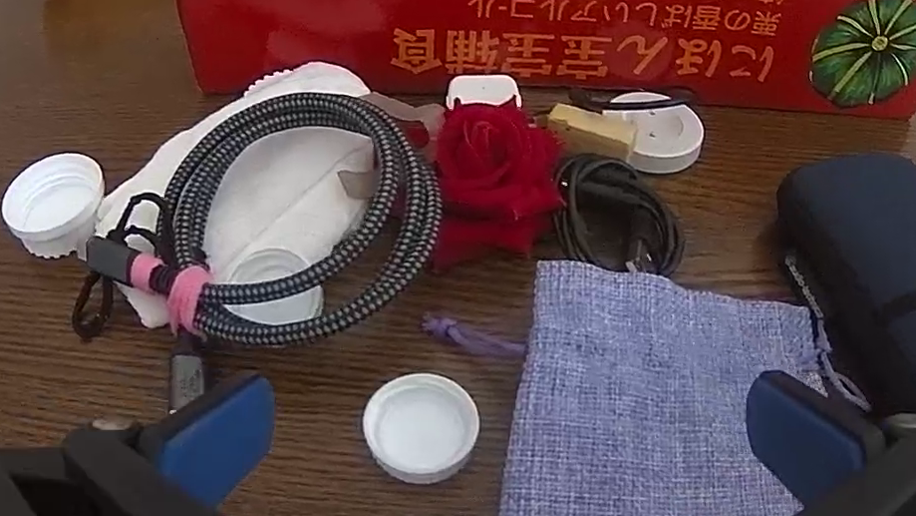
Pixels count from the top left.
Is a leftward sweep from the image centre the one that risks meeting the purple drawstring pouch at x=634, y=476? no
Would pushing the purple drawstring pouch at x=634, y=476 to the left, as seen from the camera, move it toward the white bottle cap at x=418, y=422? yes
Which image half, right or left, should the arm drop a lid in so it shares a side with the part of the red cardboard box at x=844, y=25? right
